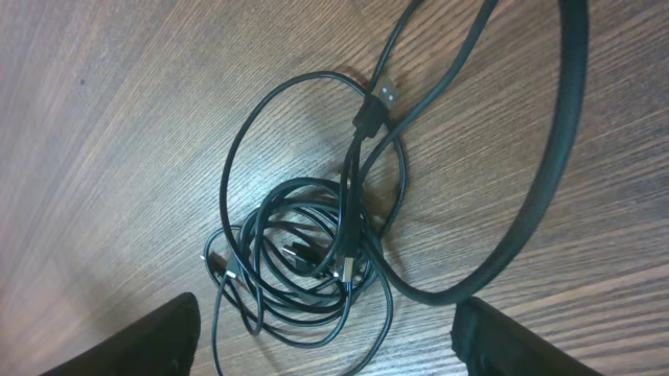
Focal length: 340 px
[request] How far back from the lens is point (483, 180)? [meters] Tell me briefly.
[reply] Somewhere near 0.159 meters.
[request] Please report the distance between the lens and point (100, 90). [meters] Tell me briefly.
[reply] Depth: 0.307 meters.
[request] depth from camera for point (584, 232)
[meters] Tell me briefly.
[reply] About 0.142 meters.
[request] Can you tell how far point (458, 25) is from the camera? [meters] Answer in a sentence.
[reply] The camera is 0.153 meters from point (458, 25).
